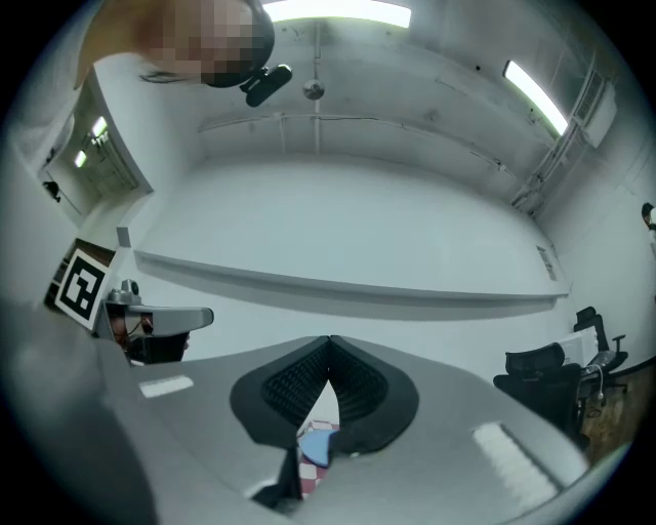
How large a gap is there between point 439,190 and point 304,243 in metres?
1.545

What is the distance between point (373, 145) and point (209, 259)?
195.4 cm

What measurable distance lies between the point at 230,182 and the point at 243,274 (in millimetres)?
1127

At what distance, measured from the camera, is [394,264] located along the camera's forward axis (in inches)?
34.82

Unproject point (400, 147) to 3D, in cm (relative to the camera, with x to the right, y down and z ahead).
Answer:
(80.7, -129.8, 145.1)

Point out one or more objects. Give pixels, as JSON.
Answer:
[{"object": "blue plate", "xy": [318, 445]}]

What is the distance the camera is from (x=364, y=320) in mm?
867

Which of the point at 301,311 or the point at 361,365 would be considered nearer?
the point at 361,365

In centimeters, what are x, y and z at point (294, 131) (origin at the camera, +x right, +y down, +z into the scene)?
(-40.5, -147.3, 144.8)

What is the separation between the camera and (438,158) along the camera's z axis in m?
1.436

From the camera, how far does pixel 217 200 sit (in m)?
1.194

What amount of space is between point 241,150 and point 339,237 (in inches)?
76.10

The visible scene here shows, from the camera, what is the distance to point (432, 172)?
158.4cm

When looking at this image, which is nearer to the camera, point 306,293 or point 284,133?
point 306,293

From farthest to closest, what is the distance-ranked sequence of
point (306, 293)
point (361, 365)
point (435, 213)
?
point (435, 213)
point (306, 293)
point (361, 365)

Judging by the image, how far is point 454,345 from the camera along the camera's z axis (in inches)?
30.23

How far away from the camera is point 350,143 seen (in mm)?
1521

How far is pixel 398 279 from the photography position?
831 millimetres
